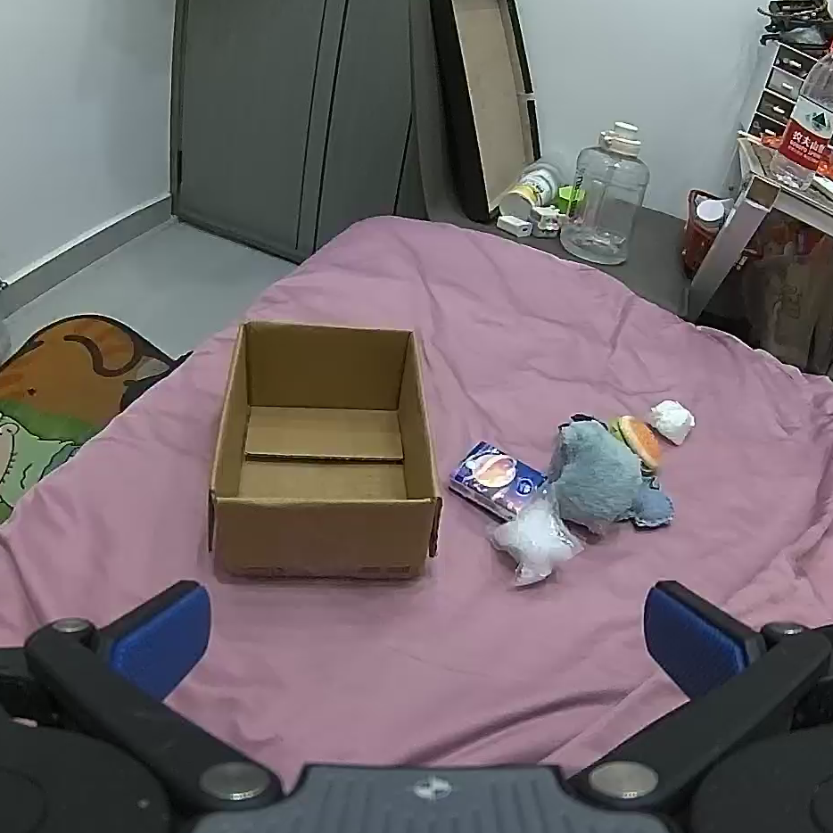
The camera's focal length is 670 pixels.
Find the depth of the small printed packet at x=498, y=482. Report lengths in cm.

The camera is 56.9 centimeters from the small printed packet at x=498, y=482.

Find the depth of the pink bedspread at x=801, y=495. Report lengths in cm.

The camera is 64.1 centimeters from the pink bedspread at x=801, y=495.

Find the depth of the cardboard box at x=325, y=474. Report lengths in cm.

The camera is 56.6 centimeters from the cardboard box at x=325, y=474.

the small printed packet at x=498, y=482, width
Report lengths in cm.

6.8 centimeters wide.

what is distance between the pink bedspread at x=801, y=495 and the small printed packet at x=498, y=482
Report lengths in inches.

Best guess: 13.8 inches.

